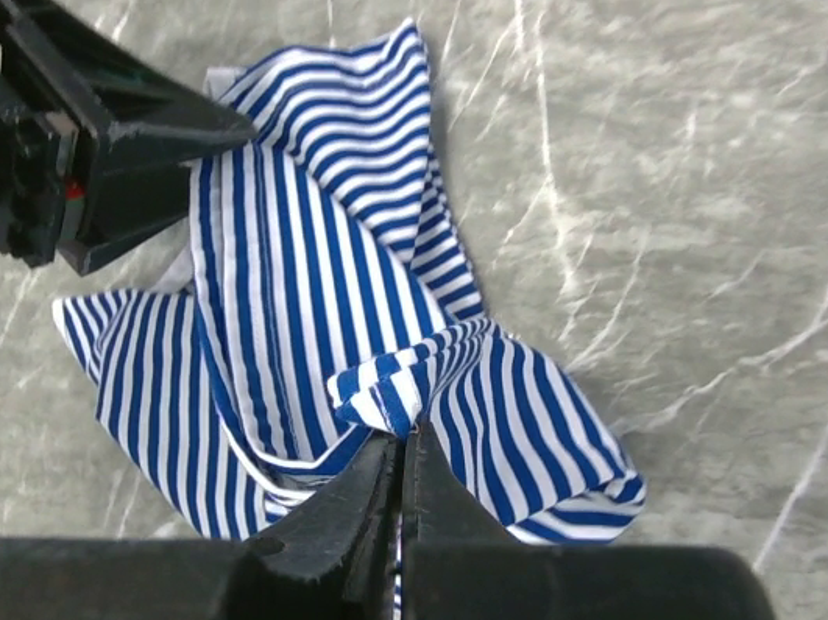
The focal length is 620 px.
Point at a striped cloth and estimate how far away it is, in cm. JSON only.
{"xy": [323, 323], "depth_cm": 28.3}
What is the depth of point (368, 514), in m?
0.089
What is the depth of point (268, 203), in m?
0.292
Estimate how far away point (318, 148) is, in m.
0.291
